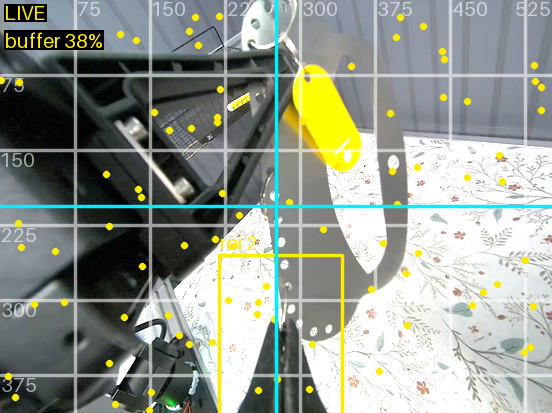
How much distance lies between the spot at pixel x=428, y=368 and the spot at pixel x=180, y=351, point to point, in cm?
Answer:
Estimated: 45.9 cm.
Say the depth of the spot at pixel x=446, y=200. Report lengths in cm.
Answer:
Approximately 44.6 cm.
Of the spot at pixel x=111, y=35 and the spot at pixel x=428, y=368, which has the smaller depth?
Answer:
The spot at pixel x=428, y=368 sits closer.
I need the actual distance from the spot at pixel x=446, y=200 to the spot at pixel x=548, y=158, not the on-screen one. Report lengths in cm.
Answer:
Around 18.1 cm.
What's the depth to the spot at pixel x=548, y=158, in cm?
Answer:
Somewhere near 40.2 cm.
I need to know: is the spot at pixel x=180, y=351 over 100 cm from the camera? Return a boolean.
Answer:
false
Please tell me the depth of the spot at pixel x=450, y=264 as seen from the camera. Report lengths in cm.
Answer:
Its depth is about 37.2 cm.
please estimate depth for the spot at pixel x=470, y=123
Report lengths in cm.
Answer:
The camera is 52.4 cm from the spot at pixel x=470, y=123.
